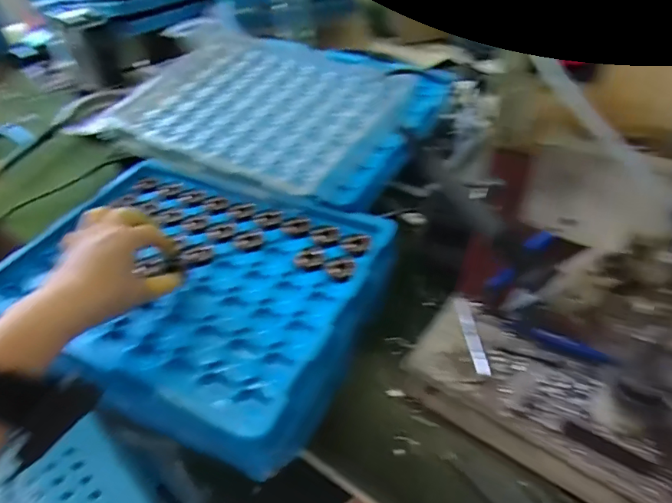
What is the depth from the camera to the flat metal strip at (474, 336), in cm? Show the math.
Opposite edges: (460, 297), (483, 376)
Physical span across the line of sight ≈ 7.3 cm
Span in pixels = √((483 - 460)² + (376 - 297)²) = 82 px
Focal length ≈ 470 px
Distance = focal length · physical span / span in pixels = 470 · 7.3 / 82 = 41.8 cm
